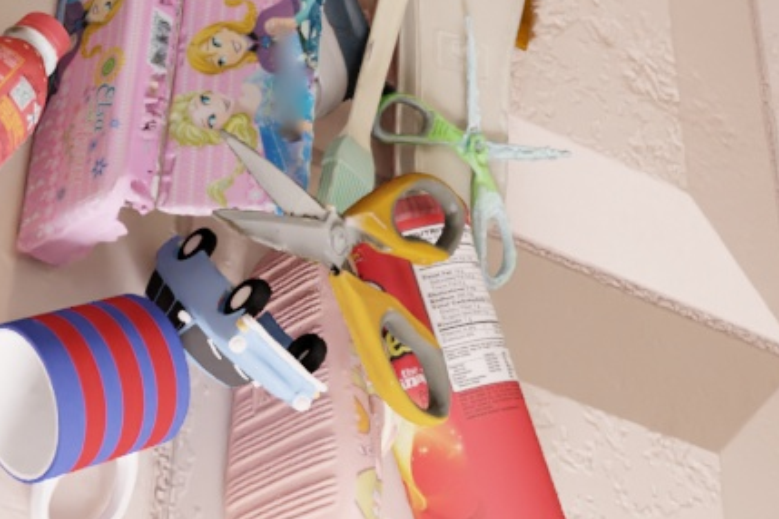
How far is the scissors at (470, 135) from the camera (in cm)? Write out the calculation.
Opposite edges: (385, 97), (516, 269)
True span across the view ≈ 13.2 cm
Span in pixels = √((516 − 385)² + (269 − 97)²) = 216 px
Focal length ≈ 1670 px
Depth = focal length × true span / span in pixels = 1670 × 13.2 / 216 = 102.1 cm
